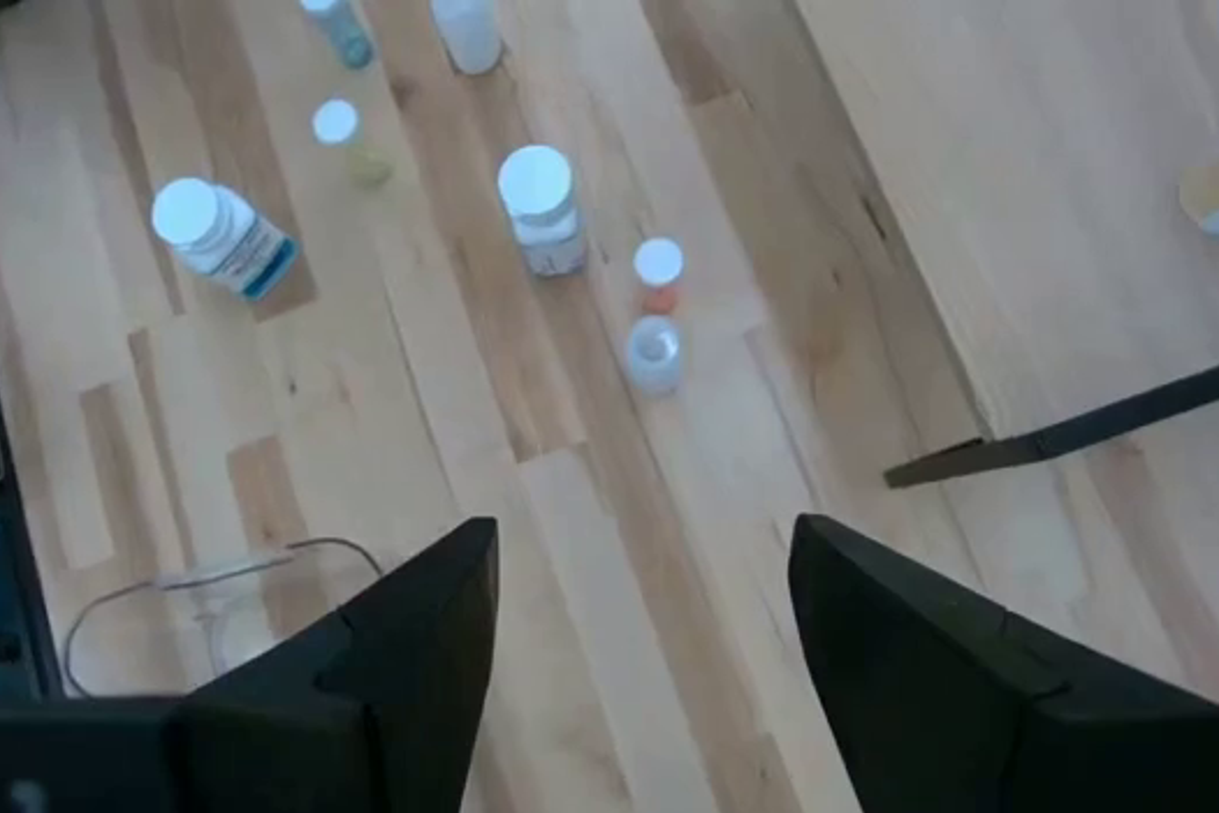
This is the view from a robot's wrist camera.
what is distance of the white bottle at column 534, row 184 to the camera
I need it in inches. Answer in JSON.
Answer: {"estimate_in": 15.6}
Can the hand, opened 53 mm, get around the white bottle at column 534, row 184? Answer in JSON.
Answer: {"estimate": true}
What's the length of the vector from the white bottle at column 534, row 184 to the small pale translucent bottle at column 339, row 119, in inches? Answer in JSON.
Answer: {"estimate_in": 5.3}
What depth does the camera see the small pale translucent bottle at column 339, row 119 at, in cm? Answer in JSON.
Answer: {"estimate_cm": 43.8}
